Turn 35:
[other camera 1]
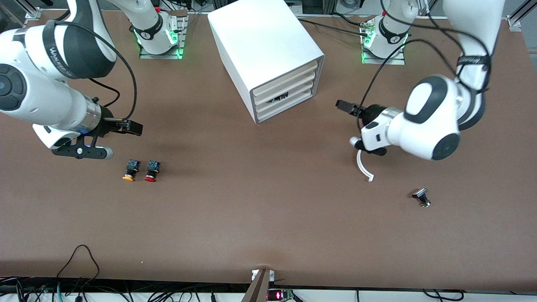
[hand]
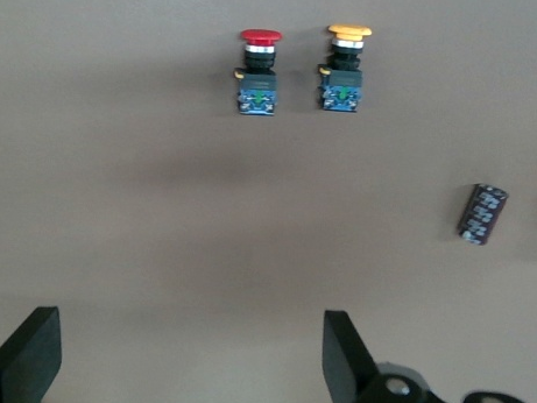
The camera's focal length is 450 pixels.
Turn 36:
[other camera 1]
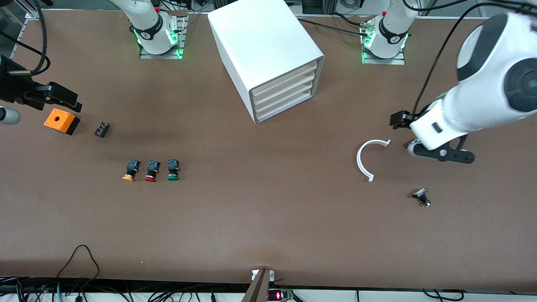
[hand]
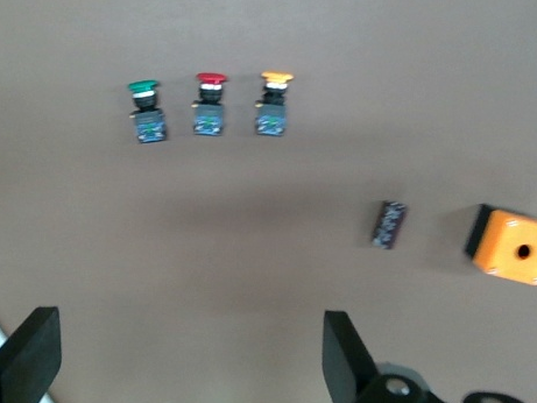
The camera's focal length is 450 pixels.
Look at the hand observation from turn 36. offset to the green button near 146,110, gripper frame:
Left by 88 mm, up by 72 mm and forward by 434 mm.
